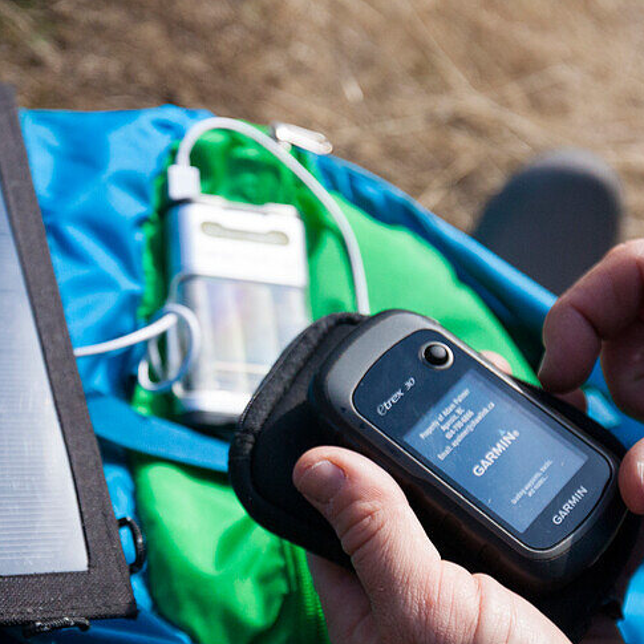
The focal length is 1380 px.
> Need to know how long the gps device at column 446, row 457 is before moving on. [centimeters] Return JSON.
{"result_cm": 11.7}
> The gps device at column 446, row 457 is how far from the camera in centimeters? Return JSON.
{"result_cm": 39.1}
